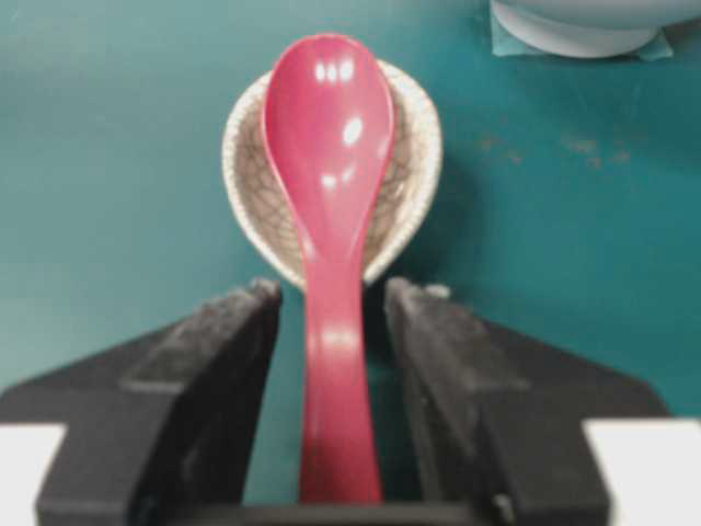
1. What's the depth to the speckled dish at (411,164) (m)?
~0.210m
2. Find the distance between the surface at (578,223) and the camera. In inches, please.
~8.7in
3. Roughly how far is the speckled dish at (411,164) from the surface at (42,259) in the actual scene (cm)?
~11.6cm
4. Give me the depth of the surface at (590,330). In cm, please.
~19.9cm
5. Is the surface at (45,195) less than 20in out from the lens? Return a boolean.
true
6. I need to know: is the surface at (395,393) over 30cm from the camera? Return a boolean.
false
